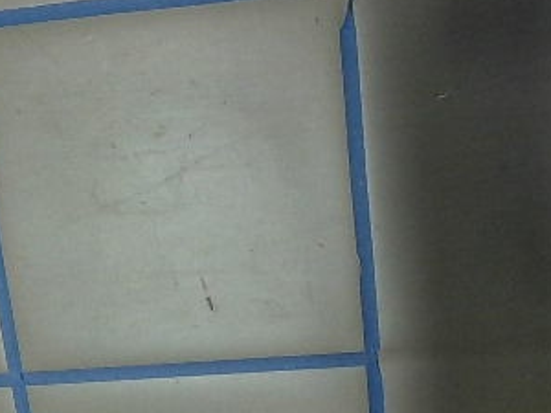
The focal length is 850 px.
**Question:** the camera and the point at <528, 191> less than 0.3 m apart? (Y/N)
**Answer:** N.

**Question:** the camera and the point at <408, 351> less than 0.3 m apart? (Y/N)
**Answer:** N.

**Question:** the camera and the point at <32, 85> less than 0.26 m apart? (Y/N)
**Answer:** N.

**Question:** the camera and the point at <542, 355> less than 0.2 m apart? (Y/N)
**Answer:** N.

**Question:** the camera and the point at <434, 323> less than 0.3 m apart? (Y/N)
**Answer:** N.

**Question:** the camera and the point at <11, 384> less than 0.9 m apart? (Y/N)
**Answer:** Y.

